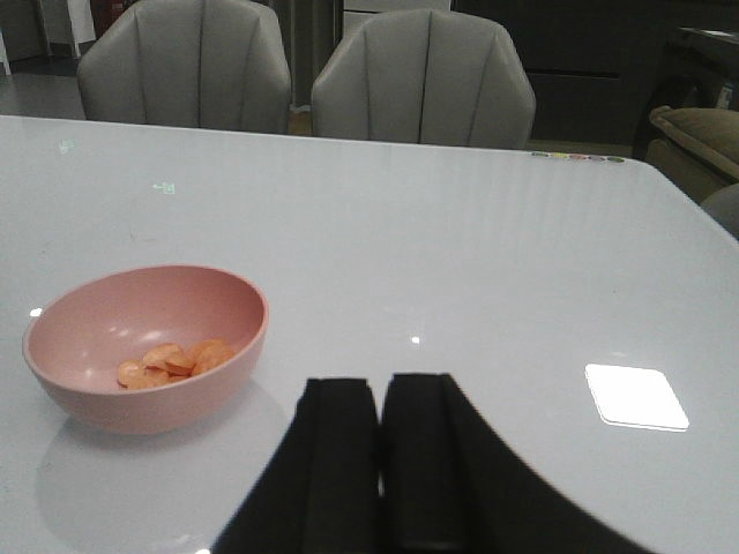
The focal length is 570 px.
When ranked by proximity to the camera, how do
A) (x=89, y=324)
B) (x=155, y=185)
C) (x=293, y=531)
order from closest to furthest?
(x=293, y=531) → (x=89, y=324) → (x=155, y=185)

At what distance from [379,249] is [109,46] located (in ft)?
3.388

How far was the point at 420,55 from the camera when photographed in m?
1.286

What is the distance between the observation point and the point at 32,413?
0.346 meters

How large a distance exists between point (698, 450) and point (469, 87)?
1.041m

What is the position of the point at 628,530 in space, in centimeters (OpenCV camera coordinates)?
(13.5, 13.7, 29.5)

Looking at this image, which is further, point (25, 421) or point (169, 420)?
point (25, 421)

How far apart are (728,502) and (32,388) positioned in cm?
41.7

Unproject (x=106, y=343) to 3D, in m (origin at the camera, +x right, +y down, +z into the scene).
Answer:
(-0.166, 0.051, 0.368)

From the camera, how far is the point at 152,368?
36.2cm

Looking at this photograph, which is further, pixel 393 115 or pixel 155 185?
pixel 393 115

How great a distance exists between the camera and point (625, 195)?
28.96 inches

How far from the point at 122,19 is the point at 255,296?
120.2 centimetres

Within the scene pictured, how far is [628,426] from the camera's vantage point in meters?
0.361

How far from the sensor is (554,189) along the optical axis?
742mm

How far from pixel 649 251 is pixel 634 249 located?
0.049 feet

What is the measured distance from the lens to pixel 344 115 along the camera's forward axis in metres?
1.247

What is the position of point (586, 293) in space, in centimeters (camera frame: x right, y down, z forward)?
(19.6, 2.7, 50.9)

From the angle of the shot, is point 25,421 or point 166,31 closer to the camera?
point 25,421

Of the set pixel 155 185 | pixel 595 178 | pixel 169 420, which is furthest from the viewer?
pixel 595 178

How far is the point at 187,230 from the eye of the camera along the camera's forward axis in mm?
586

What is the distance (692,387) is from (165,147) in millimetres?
715

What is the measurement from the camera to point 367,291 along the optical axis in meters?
0.492
